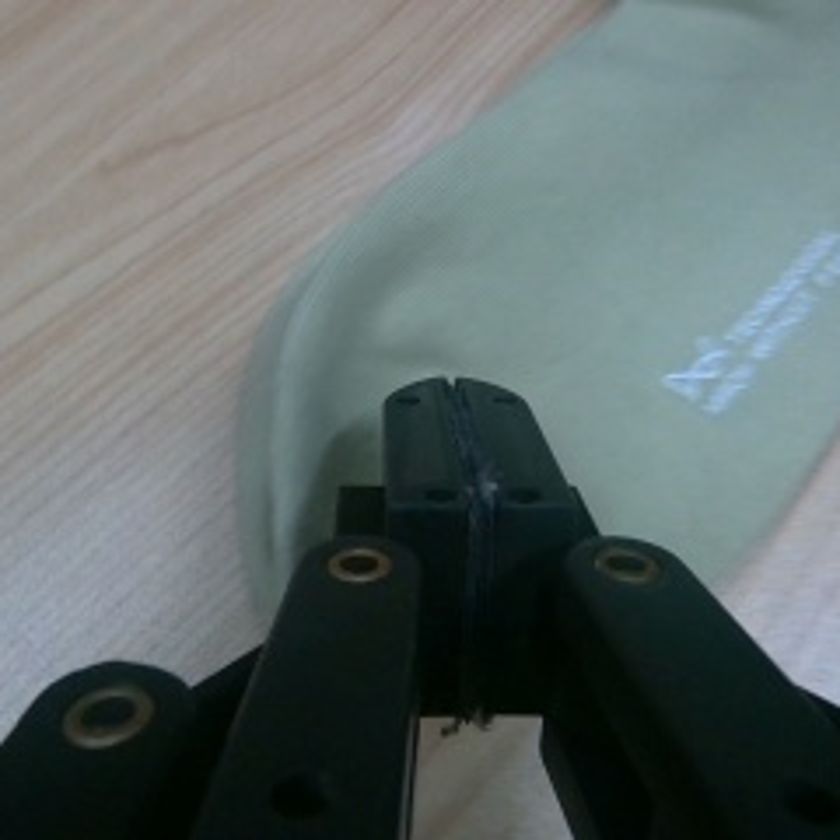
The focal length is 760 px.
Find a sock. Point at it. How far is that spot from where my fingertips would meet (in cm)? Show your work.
Where the fingertips would meet: at (443, 471), depth ≈ 11.4 cm
Sock: at (614, 225), depth ≈ 13.1 cm
Forward = object depth − fingertip depth = 13.1 − 11.4 = 1.7 cm
Right of the fingertips ≈ 3.1 cm
Down from the fingertips ≈ -4.1 cm
Total distance = √(forward² + right² + down²) = √(1.7² + 3.1² + (-4.1)²) = 5.4 cm
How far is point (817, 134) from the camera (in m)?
0.14
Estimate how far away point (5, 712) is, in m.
0.11
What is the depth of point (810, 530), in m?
0.12
